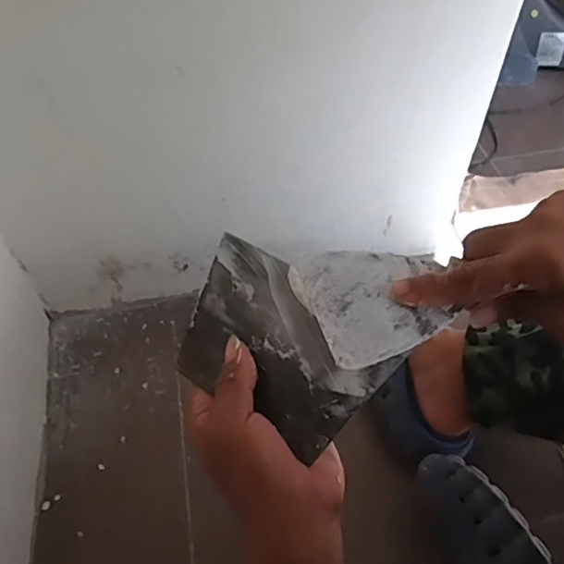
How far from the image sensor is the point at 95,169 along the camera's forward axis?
25.83 inches

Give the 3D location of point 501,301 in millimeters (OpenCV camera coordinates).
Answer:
(122, 11, 305)

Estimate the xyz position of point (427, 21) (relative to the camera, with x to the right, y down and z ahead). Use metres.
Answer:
(0.151, -0.270, 0.569)

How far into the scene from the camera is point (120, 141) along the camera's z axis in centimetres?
63.0

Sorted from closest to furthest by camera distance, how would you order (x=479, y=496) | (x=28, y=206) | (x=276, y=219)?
(x=479, y=496) → (x=28, y=206) → (x=276, y=219)

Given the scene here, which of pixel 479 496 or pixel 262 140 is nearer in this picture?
pixel 479 496

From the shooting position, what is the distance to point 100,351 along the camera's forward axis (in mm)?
800

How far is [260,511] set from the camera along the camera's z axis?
0.296 m

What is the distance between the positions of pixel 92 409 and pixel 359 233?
0.449 m

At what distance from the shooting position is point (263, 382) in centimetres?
34.1

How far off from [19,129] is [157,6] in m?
0.209

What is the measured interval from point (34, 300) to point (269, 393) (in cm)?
57.9

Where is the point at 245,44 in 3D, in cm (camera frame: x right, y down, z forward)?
(-3.7, -23.8, 55.1)

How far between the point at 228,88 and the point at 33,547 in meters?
0.558

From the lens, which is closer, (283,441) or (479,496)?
(283,441)

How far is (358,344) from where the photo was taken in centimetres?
31.6

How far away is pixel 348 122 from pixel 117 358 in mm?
456

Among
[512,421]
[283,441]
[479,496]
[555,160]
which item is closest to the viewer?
[283,441]

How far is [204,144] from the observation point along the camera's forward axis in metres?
0.649

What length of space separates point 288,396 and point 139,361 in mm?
497

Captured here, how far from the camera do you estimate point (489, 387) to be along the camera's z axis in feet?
1.952

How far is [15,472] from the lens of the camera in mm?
655

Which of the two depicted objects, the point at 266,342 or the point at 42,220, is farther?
the point at 42,220
